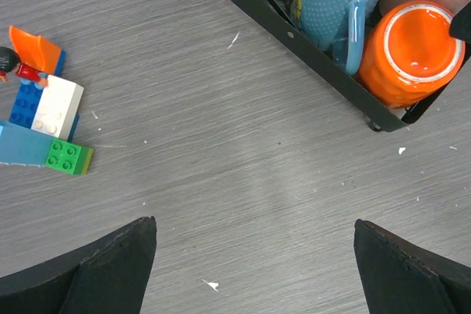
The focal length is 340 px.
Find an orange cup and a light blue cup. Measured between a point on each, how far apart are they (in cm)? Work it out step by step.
Orange cup: pixel (412, 60), depth ≈ 29.6 cm
Light blue cup: pixel (327, 15), depth ≈ 31.3 cm
Offset across the image ≈ 8.6 cm
Depth offset = 31.3 - 29.6 = 1.7 cm
Total distance = sqrt(offset across the image^2 + depth offset^2) = sqrt(8.6^2 + 1.7^2) = 8.8 cm
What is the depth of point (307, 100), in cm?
40.4
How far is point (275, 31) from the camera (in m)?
0.36
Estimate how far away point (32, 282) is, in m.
0.08
